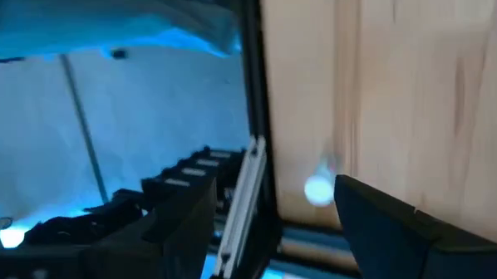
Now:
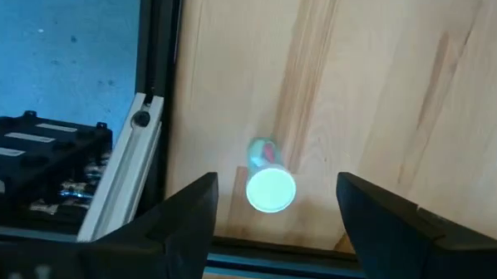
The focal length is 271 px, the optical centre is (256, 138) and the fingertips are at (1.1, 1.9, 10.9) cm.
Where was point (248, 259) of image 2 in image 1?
[328, 237]
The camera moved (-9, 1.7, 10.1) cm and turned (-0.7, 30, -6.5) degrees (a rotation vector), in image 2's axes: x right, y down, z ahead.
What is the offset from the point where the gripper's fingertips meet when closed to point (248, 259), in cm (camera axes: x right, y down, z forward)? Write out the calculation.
Match in image 1: (328, 237)
Lens distortion: small
Corrected for the turn = (328, 237) rotated by (0.7, -30, 6.5) degrees = (171, 234)
Disparity in x = 171 - 248 = -77 px
Pixels from centre = 171 - 256 = -85 px
Depth = (focal length × move right - pixels from centre × move ahead) / disparity = (271 × (-9) - (-85) × 10.1) / (-77) = (-2439 - (-858.5)) / (-77) = -1580.5 / (-77) = 20.5 cm
Right of the camera = (x - centre x) × depth / focal length = (248 - 256) × 20.5 / 271 = -0.6 cm
Down from the camera = (y - centre y) × depth / focal length = (259 - 138) × 20.5 / 271 = 9.2 cm
From the fingertips = (right, down, depth) - fingertips = (-0.6, 9.2, 20.5) - (1.1, 1.9, 10.9) = (-1.7, 7.3, 9.6) cm
If I closed now, would that point be between the fingertips? no
